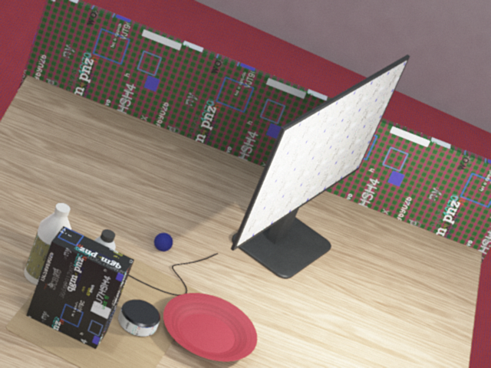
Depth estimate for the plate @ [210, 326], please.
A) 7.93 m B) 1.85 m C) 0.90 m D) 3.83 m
D
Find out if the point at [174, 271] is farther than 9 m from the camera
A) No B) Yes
A
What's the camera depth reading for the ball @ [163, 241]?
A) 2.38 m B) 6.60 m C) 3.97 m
C
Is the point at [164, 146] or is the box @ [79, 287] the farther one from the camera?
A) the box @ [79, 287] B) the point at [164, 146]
B
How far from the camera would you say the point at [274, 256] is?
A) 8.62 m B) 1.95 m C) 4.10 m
C
